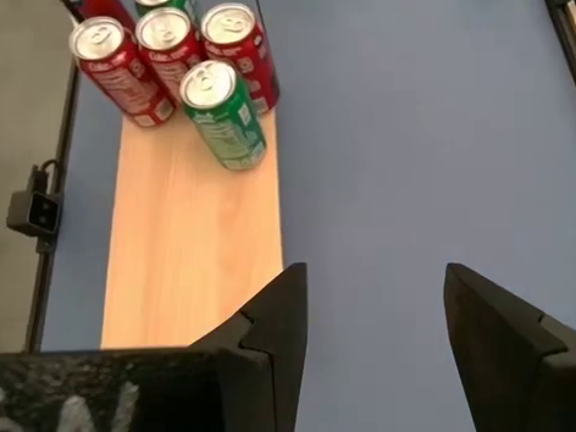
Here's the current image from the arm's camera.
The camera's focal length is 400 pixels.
What's the planar correction from the current tool axis to the green aluminium soda can at (214, 92)? No need to be exact. Answer: Approximately 0.13 meters left and 0.03 meters up.
Tell me the along-axis distance from the gripper's tips to the green aluminium soda can at (214, 92). No need to be exact. Answer: About 0.29 meters.
